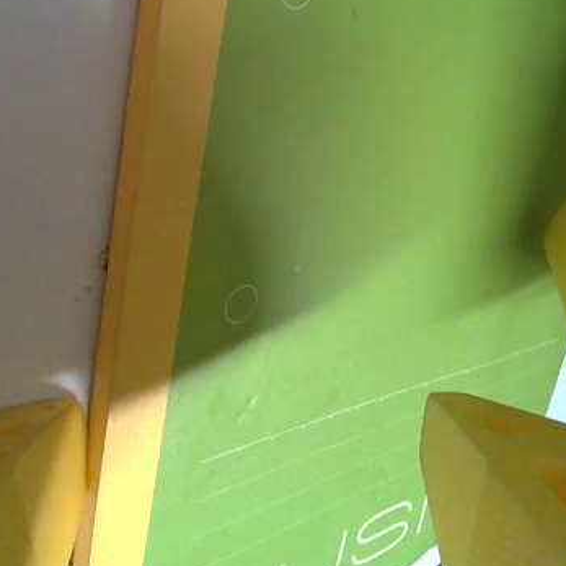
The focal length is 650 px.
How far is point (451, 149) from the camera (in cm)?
12.4
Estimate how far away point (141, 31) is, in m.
0.08
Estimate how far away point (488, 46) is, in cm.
12.1
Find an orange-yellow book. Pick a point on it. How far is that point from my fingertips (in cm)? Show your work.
Where the fingertips would meet: pixel (251, 423), depth: about 9.4 cm
Orange-yellow book: pixel (168, 201), depth: about 8.7 cm
Forward = object depth - fingertip depth = 8.7 - 9.4 = -0.7 cm
Right of the fingertips: about -1.1 cm
Down from the fingertips: about -3.2 cm
Total distance = sqrt(forward^2 + right^2 + down^2) = sqrt((-0.7)^2 + (-1.1)^2 + (-3.2)^2) = 3.5 cm
